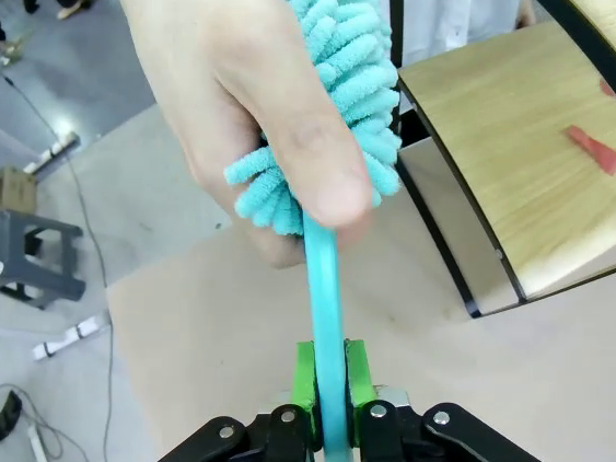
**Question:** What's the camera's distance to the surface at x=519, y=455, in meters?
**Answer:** 0.076 m

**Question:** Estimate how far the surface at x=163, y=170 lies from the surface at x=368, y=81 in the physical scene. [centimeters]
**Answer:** 161.7 cm

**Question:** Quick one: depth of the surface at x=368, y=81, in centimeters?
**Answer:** 11.9 cm

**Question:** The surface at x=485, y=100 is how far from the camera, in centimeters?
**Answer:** 27.7 cm

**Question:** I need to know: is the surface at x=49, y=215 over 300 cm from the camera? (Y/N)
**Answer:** N

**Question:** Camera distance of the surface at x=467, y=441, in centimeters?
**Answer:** 8.5 cm

